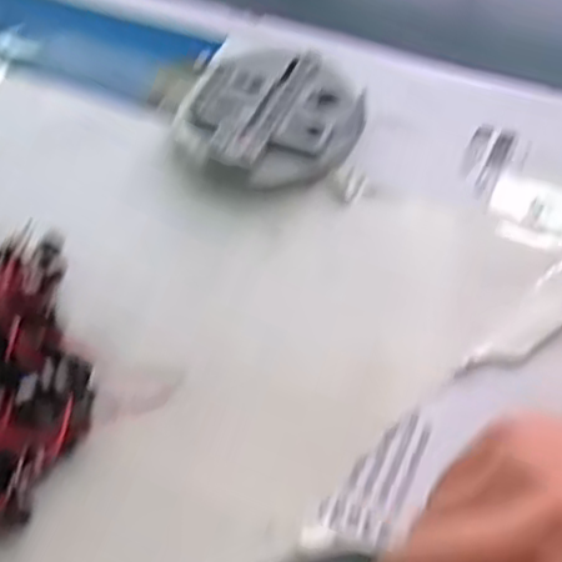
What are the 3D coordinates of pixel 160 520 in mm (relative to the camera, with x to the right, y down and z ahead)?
(-51, 101, 380)

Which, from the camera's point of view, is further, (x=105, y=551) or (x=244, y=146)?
(x=244, y=146)

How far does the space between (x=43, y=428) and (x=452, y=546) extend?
19.9 cm

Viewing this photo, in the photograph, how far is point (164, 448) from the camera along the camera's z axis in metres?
0.40

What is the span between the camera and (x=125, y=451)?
0.39 m

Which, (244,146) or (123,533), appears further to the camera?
(244,146)

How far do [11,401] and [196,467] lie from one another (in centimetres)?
8.6

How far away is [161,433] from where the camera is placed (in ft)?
1.31

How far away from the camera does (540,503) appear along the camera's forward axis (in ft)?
0.85

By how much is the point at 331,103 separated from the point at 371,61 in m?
0.07

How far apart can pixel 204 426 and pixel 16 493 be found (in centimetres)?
8.5

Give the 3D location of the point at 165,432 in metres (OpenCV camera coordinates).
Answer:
(-0.052, 0.068, 0.401)

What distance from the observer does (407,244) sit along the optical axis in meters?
0.45

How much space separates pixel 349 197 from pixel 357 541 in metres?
0.18

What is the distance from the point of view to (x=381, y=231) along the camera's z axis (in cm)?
45.0

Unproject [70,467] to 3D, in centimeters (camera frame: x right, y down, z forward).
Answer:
(-9.2, 8.0, 38.9)

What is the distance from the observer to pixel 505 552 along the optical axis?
0.25m

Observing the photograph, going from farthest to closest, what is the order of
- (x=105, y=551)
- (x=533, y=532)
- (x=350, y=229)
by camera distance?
(x=350, y=229)
(x=105, y=551)
(x=533, y=532)

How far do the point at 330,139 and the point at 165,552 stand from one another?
8.65 inches

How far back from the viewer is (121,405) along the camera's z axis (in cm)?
40.4

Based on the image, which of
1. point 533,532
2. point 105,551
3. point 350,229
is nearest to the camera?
point 533,532

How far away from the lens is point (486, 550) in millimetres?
256
